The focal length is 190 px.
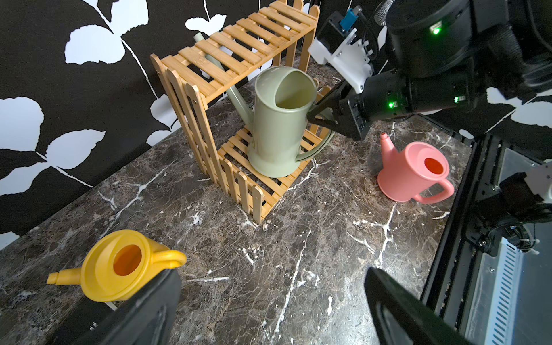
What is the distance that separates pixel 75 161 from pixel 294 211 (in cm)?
50.0

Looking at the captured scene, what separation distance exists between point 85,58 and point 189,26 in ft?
0.71

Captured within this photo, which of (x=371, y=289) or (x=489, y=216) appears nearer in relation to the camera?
(x=371, y=289)

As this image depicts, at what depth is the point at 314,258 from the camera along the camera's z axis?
0.42m

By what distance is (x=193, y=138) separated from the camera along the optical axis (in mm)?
390

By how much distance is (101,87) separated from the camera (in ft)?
1.26

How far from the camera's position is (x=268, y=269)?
40.7 centimetres

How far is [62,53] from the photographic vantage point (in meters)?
0.32

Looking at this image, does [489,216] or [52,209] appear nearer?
[52,209]

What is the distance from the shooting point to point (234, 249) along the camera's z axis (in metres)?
0.42

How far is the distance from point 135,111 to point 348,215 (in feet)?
1.85

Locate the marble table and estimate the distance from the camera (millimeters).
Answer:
[298,239], 441 millimeters

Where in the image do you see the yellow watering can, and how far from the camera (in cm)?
(119, 266), 30.0 cm

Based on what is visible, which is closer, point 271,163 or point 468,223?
point 271,163

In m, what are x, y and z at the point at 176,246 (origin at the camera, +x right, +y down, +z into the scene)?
(-0.204, 0.161, 0.418)

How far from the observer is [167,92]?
12.05 inches

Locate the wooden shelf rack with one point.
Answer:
[239,59]

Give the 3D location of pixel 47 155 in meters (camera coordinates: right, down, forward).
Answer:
(-0.438, -0.021, 0.377)

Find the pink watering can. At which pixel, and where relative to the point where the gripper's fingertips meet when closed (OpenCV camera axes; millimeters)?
(412,173), offset (306, -37, 324)

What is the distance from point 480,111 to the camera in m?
0.62

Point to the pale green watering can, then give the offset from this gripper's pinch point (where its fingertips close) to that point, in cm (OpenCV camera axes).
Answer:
(277,134), offset (1.2, -10.8, 27.0)

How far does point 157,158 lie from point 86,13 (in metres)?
0.30
